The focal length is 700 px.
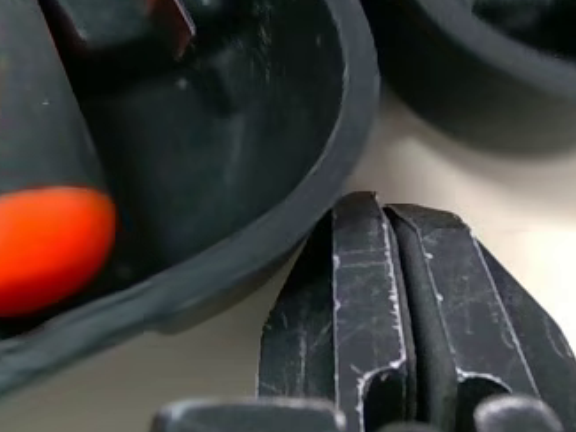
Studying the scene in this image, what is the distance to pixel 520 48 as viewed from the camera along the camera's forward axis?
99mm

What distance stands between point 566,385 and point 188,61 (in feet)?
0.254

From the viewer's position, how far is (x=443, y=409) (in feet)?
0.206

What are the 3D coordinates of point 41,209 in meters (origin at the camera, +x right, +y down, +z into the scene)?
(-0.028, -0.001, 0.082)

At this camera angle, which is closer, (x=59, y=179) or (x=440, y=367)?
(x=440, y=367)

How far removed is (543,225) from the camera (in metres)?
0.117

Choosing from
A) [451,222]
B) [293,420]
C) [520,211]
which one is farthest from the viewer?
[520,211]

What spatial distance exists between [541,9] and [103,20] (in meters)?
0.066

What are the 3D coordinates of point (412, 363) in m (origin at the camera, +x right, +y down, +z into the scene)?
(0.011, 0.014, 0.064)

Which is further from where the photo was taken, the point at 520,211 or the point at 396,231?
the point at 520,211

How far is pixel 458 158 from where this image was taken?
12.0cm

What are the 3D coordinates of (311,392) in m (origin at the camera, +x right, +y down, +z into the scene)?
(0.002, 0.016, 0.062)

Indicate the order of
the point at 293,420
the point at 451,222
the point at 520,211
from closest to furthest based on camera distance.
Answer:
the point at 293,420 → the point at 451,222 → the point at 520,211

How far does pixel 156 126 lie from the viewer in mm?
112

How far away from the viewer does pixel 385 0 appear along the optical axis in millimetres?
100

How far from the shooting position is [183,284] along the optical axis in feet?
0.224

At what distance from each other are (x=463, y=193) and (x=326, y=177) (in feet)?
0.169

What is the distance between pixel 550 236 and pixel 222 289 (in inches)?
2.71

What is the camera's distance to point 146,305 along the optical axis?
6.8 cm

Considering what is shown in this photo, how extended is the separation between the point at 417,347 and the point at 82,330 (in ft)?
0.105

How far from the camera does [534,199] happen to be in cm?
11.8

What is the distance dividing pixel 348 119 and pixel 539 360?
1.25 inches

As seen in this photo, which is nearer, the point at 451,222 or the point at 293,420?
the point at 293,420
